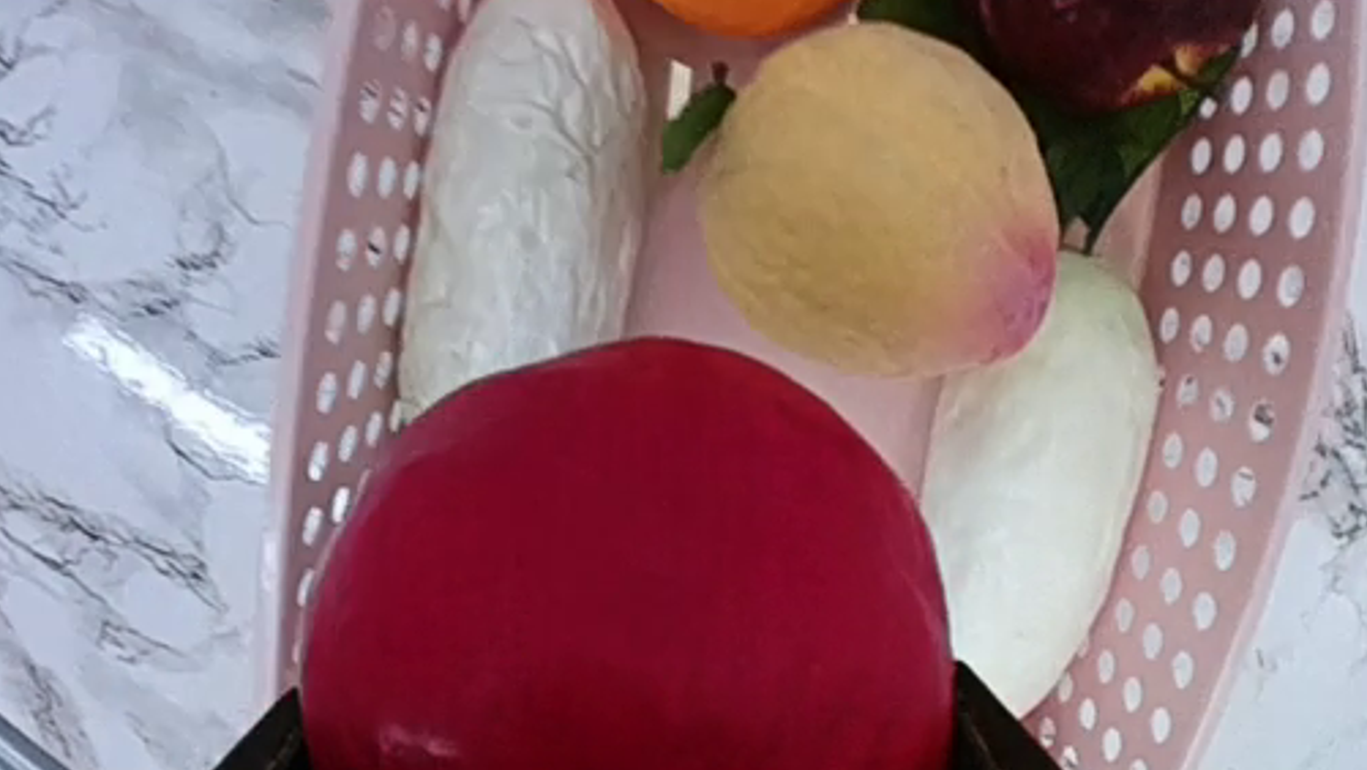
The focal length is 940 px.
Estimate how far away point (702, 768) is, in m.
0.07
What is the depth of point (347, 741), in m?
0.07
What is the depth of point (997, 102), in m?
0.18
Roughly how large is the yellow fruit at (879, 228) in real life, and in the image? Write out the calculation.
True size ≈ 6.8 cm
Endpoints: (834, 365), (941, 44)
Apparent size = √((941 − 834)² + (365 − 44)²) = 338 px
